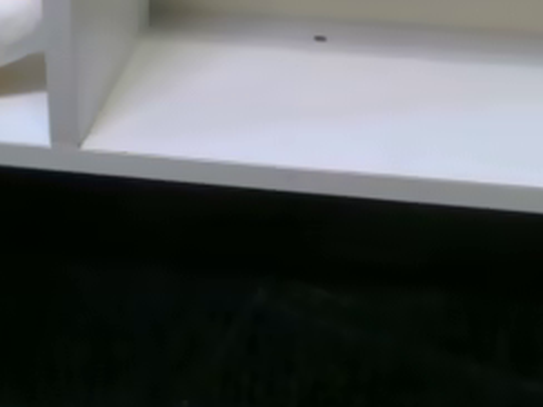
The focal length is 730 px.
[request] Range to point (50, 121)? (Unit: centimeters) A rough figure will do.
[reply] It's roughly 31 centimeters from the lens.
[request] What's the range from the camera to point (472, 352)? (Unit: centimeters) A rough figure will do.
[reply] 36 centimeters or so.
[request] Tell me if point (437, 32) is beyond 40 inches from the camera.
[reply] no
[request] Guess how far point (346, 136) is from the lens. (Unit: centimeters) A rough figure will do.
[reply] 34 centimeters or so.
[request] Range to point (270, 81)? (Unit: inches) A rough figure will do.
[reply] It's about 15 inches away.
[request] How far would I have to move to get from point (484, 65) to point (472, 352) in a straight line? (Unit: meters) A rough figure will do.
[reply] My estimate is 0.17 meters.
